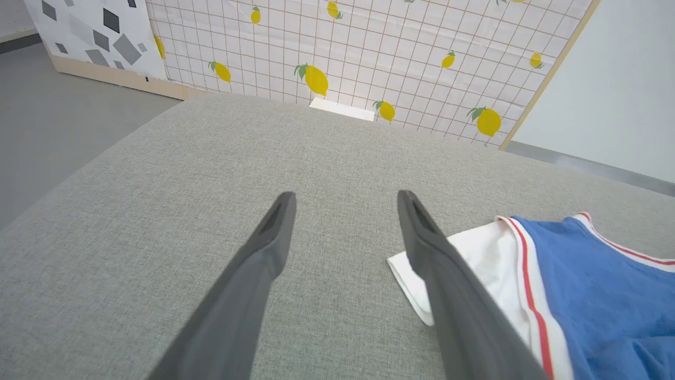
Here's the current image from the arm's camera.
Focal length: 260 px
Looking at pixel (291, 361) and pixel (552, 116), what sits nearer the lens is pixel (291, 361).
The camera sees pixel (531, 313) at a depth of 18.0 centimetres.
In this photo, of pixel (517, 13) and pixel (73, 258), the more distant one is pixel (517, 13).
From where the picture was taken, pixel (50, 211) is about 20.4 centimetres away.
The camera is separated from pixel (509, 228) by 23.4 centimetres.
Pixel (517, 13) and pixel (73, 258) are 93.9 centimetres apart.
